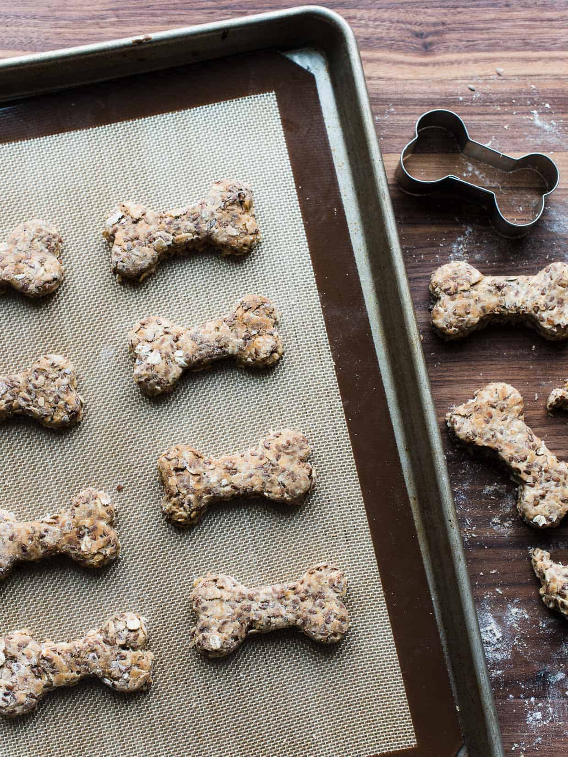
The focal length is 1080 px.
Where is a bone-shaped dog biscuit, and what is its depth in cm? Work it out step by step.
Pixel: (267, 608)
Edge pixels: (198, 618), (341, 601)
Span in the image = √((341 − 198)² + (618 − 601)²) = 144 px
Physical span ≈ 7.8 cm
Distance = focal length × physical span / span in the image = 1080 × 7.8 / 144 = 58.5 cm
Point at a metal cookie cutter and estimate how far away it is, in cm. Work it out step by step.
Pixel: (483, 157)
Edge pixels: (408, 144), (543, 198)
Span in the image = √((543 − 408)² + (198 − 144)²) = 145 px
Physical span ≈ 8.5 cm
Distance = focal length × physical span / span in the image = 1080 × 8.5 / 145 = 63.3 cm
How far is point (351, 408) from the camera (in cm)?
61.0
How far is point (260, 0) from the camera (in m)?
0.647
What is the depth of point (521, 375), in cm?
63.7
